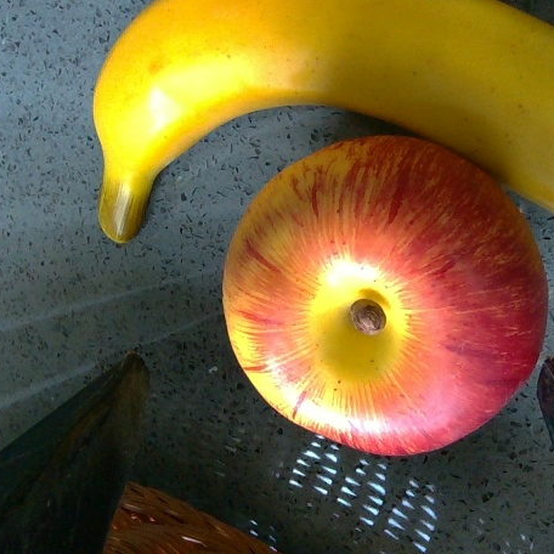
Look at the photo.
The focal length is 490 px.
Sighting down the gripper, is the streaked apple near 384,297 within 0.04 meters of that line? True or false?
true
